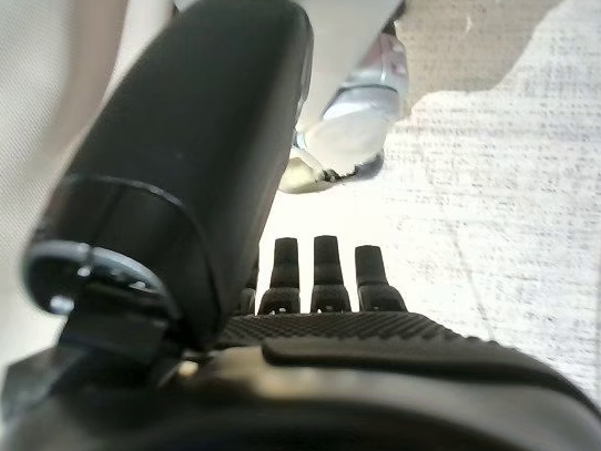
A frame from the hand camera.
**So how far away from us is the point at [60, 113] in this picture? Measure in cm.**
35.8

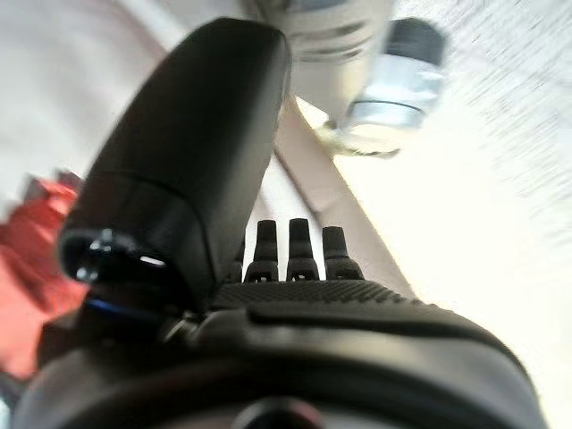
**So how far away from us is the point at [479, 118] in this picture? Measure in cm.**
48.9

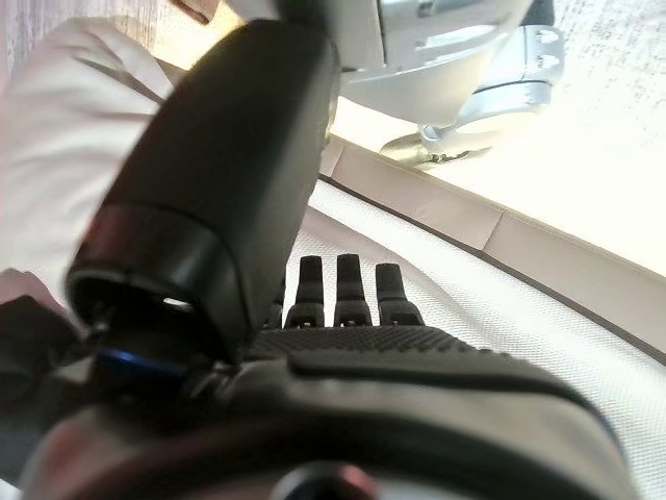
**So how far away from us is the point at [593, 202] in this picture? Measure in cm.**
49.9

